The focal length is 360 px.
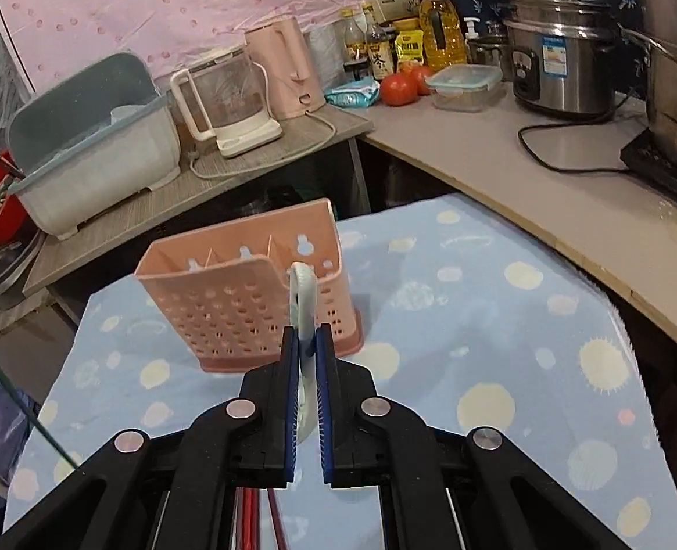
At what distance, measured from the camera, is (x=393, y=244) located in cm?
48.1

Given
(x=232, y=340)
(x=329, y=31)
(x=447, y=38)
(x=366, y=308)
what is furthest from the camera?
(x=329, y=31)

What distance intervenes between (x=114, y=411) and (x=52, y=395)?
0.150 metres

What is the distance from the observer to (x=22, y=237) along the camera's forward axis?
0.641 metres

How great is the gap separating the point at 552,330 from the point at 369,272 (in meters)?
0.231

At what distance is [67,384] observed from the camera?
1.302ft

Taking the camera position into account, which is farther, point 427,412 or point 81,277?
point 81,277

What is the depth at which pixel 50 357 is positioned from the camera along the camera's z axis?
26.94 inches

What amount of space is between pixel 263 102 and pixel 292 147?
6.68 inches

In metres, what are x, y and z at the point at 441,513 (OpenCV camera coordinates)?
(0.017, 0.038, 0.047)

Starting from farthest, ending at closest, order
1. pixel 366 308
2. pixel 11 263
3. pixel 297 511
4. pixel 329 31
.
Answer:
1. pixel 329 31
2. pixel 11 263
3. pixel 366 308
4. pixel 297 511

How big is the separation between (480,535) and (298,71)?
2.710 feet

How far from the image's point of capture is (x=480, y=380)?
30.5cm

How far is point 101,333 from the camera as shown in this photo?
1.533ft

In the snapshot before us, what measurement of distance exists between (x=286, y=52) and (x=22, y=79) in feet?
2.337

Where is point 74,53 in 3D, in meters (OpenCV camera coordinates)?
(-0.658, -0.552, 0.593)

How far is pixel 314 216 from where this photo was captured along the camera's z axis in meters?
0.324

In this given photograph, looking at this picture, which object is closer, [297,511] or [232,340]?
[297,511]

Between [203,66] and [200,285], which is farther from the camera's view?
[203,66]

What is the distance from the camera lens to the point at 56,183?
0.544m

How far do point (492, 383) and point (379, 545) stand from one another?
17.1 cm

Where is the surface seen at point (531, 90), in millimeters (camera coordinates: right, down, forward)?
(393, -354, 573)

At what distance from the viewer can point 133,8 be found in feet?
1.977
